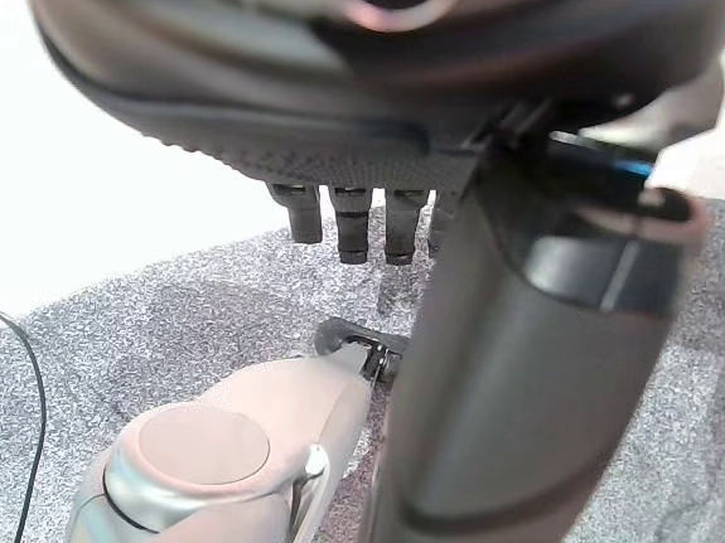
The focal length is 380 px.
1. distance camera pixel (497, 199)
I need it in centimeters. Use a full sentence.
Along the camera's viewing axis, pixel (497, 199) is 6.1 cm out.
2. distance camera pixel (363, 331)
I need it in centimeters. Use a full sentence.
Along the camera's viewing axis, pixel (363, 331) is 48.8 cm out.
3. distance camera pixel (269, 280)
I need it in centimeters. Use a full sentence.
Along the camera's viewing axis, pixel (269, 280) is 51.2 cm out.
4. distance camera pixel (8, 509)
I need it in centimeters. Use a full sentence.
Along the camera's viewing axis, pixel (8, 509) is 50.3 cm out.
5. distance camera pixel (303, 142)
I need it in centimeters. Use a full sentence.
Along the camera's viewing axis, pixel (303, 142) is 6.3 cm out.
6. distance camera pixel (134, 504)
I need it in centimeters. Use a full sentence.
Along the camera's viewing axis, pixel (134, 504) is 16.2 cm out.
